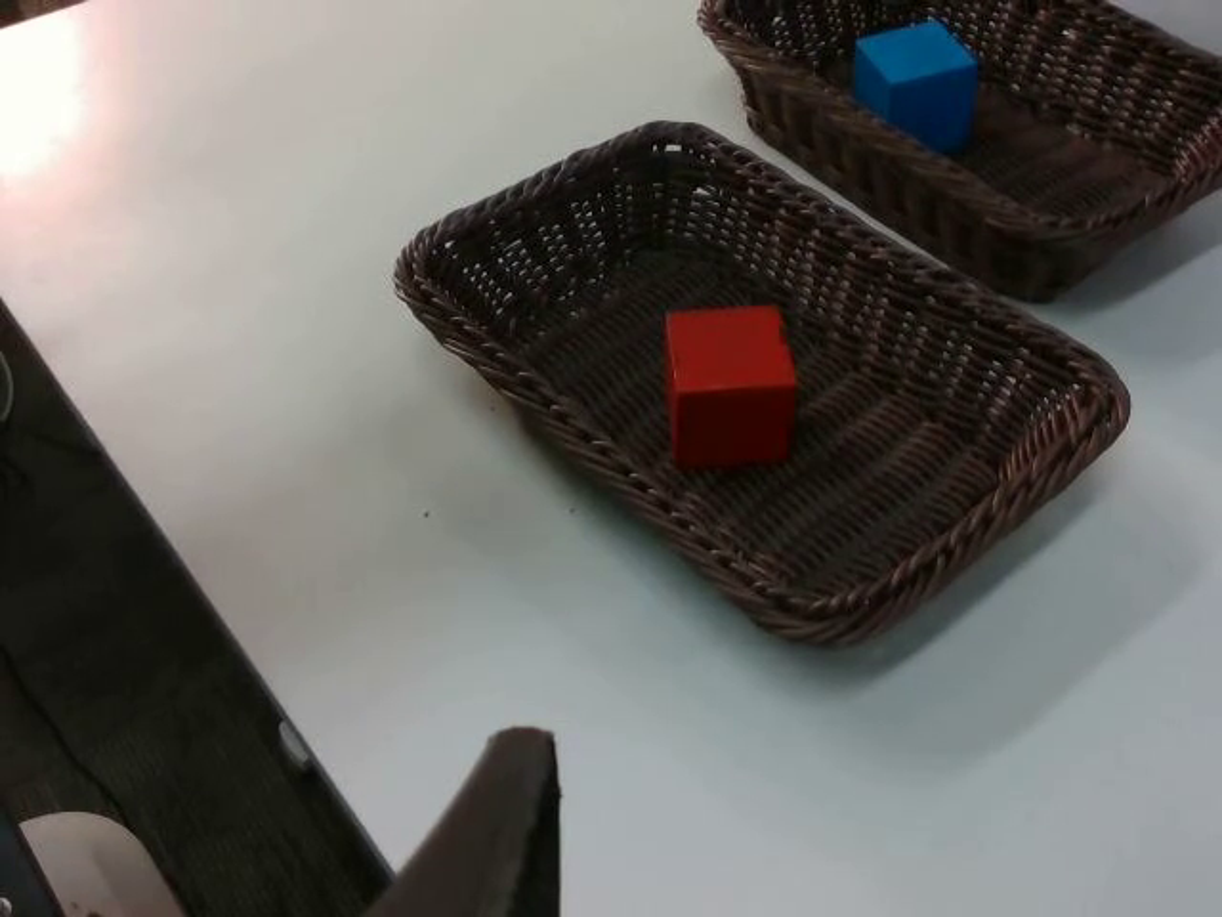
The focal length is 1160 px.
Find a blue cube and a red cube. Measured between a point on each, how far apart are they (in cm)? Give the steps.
Blue cube: at (913, 75), depth ≈ 62.1 cm
Red cube: at (732, 381), depth ≈ 47.9 cm
Difference in the image plane ≈ 20.7 cm
Depth difference = 62.1 − 47.9 = 14.2 cm
Distance = √(difference in the image plane² + depth difference²) = √(20.7² + 14.2²) = 25.1 cm
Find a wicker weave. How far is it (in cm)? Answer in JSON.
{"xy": [948, 411], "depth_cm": 52.5}
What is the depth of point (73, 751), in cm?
132.5
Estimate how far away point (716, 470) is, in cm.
51.4
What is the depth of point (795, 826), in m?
0.415
